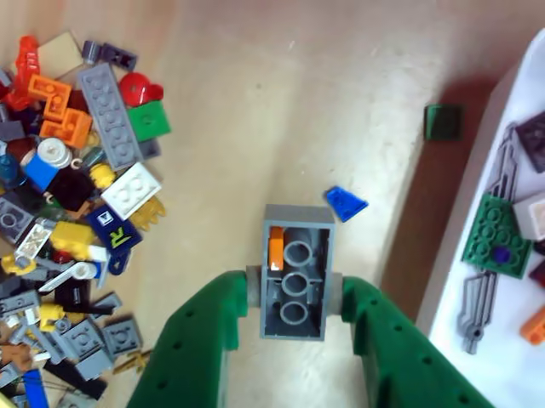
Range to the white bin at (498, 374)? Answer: Approx. 21.8 cm
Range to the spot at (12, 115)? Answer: Approx. 20.3 cm
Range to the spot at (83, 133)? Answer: Approx. 20.1 cm
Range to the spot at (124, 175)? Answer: Approx. 20.4 cm
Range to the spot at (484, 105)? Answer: Approx. 20.2 cm
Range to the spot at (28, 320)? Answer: Approx. 21.0 cm
